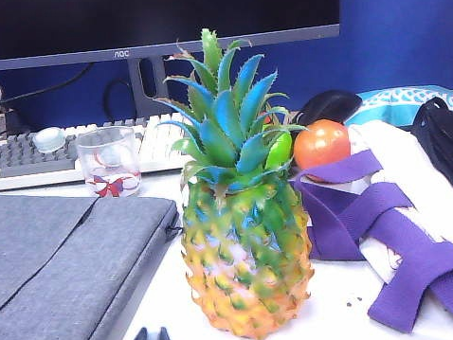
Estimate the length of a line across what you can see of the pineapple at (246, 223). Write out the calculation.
Real size ~ 21.4 cm
Edges: (220, 47), (264, 337)
Size in pixels = sqrt((264 - 220)**2 + (337 - 47)**2) = 293 px
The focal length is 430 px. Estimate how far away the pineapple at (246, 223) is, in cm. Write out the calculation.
Depth = focal length * real size / size in pixels = 430 * 21.4 / 293 = 31.4 cm
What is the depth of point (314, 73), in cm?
72.3
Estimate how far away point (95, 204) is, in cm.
52.9
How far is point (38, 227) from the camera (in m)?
0.496
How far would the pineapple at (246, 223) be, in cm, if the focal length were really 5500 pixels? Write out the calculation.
Depth = focal length * real size / size in pixels = 5500 * 21.4 / 293 = 401.7 cm
